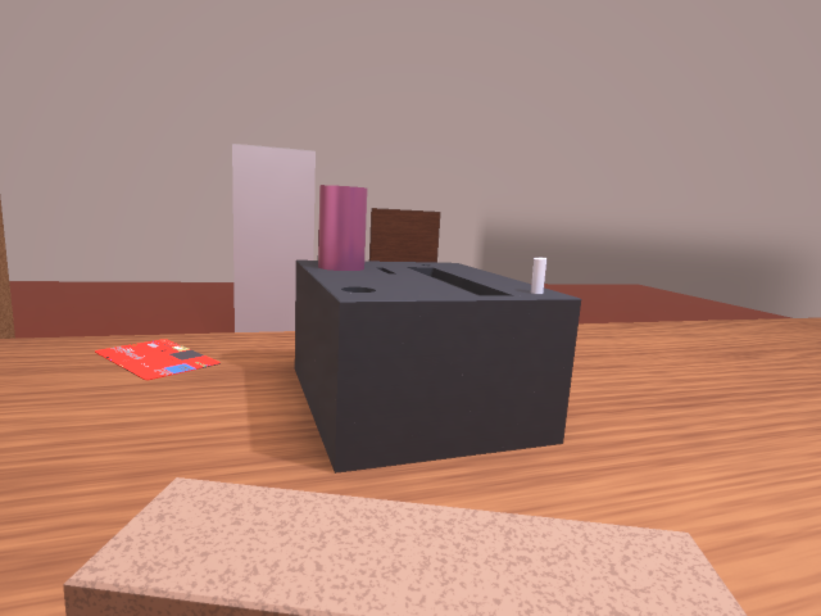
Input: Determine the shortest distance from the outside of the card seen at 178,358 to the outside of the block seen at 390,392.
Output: about 5.5 centimetres
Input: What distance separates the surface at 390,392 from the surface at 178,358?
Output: about 21.5 centimetres
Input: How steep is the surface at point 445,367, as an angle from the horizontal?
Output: about 90°
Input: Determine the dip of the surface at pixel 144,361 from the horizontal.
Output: about 0°
